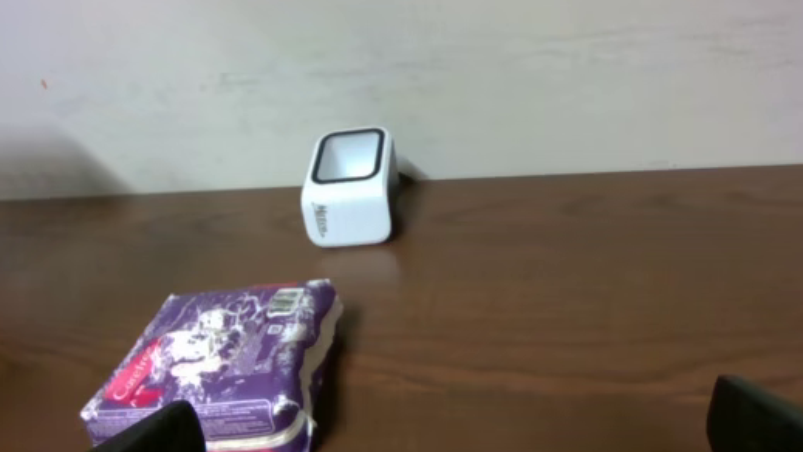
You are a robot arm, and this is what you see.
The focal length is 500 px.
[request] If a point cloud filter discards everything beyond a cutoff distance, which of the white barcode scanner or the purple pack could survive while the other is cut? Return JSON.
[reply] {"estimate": "the purple pack"}
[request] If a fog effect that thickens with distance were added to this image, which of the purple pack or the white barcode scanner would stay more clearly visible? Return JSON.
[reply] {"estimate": "the purple pack"}
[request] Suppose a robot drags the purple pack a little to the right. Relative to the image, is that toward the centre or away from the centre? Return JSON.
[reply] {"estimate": "toward the centre"}
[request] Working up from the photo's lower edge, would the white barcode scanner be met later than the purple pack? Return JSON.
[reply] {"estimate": "yes"}
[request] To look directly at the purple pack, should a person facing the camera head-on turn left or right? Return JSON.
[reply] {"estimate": "right"}
